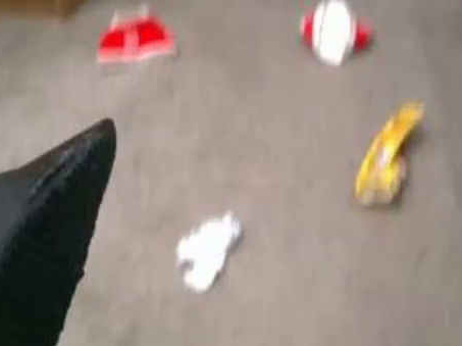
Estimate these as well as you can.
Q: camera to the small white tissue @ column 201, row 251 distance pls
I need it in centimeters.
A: 65.0 cm.
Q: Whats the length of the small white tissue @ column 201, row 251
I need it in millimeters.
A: 105 mm.
